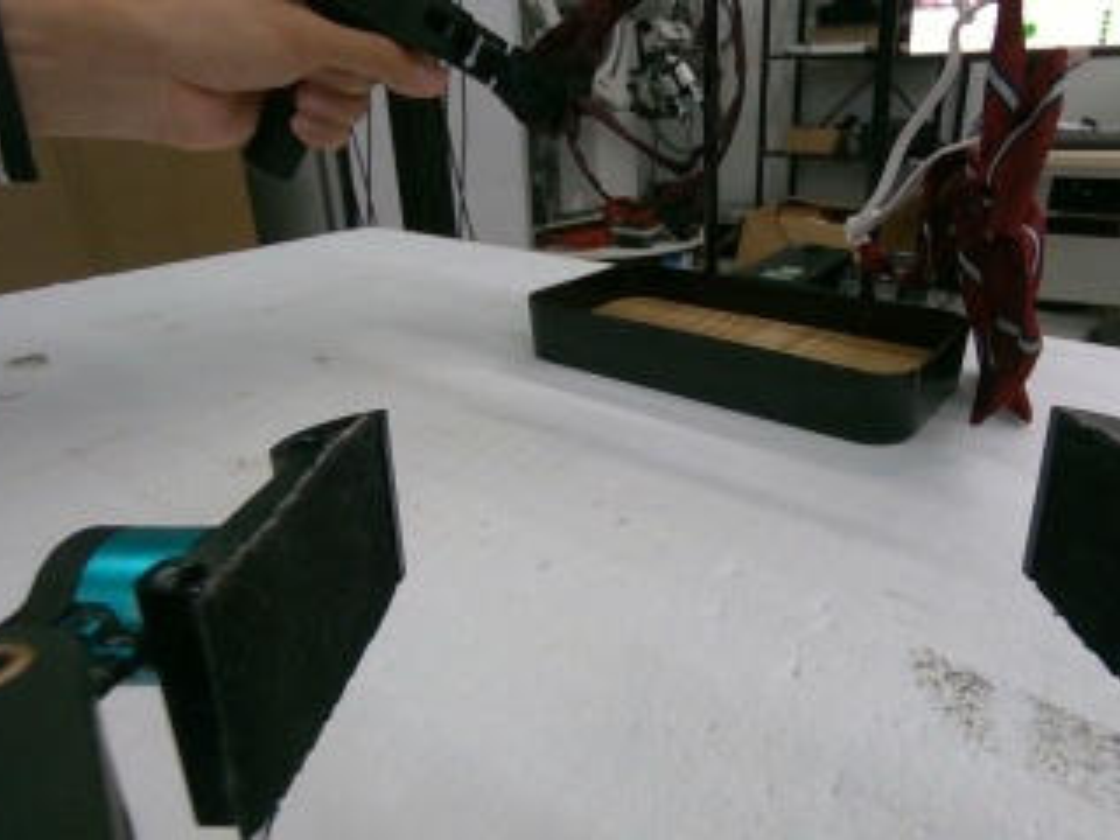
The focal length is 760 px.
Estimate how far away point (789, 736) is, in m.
0.168
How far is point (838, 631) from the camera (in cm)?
19.8
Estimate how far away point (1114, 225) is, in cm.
210.1
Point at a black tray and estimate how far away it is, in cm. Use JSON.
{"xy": [827, 397], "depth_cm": 29.7}
